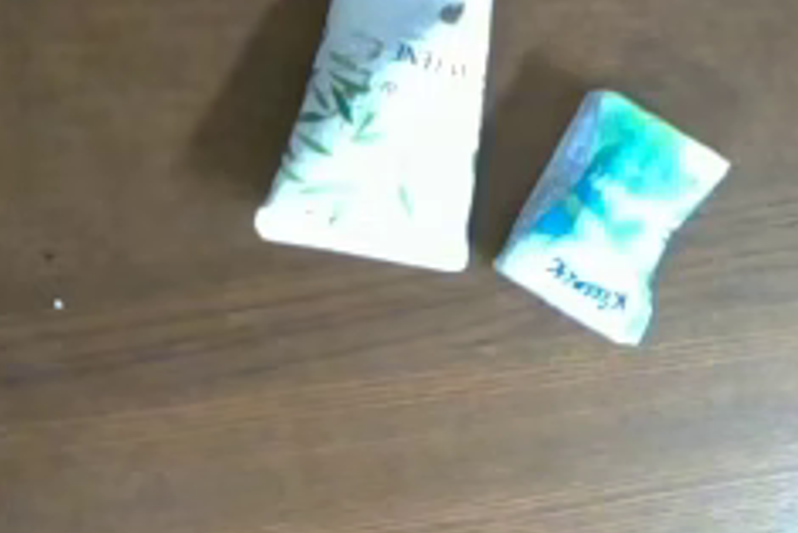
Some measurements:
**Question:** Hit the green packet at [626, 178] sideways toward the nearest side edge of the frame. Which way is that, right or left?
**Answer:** Right.

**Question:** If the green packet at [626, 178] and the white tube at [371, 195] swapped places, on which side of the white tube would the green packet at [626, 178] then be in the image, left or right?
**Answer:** Left.

